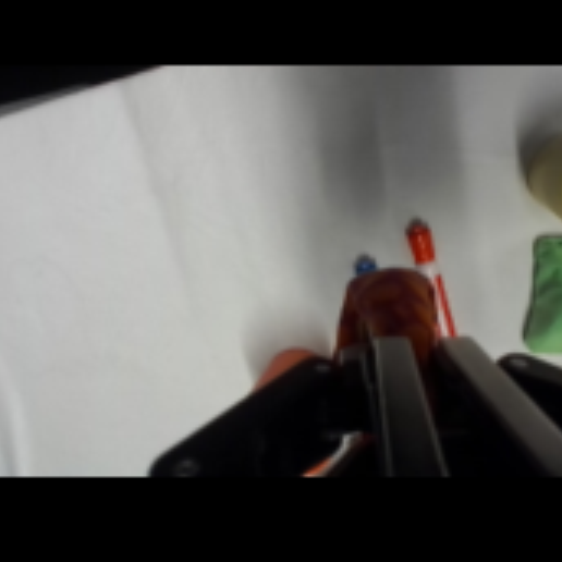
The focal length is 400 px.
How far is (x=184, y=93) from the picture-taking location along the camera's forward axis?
312 millimetres

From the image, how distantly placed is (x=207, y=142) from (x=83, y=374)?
25.7 cm

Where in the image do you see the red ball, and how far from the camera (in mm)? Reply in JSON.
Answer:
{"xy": [387, 298], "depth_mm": 137}

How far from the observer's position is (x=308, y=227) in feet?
1.064

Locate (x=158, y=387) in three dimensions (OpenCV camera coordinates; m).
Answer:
(-0.117, 0.103, 0.395)

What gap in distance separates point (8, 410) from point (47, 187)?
9.49 inches

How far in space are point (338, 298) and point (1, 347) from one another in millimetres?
333

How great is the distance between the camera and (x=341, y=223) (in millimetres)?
319

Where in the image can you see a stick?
(429, 269)

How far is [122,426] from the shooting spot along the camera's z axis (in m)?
0.416

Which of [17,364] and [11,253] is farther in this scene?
[17,364]

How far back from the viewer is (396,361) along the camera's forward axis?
0.329 feet

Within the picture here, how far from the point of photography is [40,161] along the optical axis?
13.72 inches

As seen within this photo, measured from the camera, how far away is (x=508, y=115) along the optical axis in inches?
10.79

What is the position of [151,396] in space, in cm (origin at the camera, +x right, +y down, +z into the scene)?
(-12.5, 11.3, 40.0)

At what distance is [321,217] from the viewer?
0.320 meters

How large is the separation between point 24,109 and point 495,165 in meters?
0.377

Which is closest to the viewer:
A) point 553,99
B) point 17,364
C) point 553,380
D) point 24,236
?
point 553,380

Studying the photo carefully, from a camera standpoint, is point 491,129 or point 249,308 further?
point 249,308
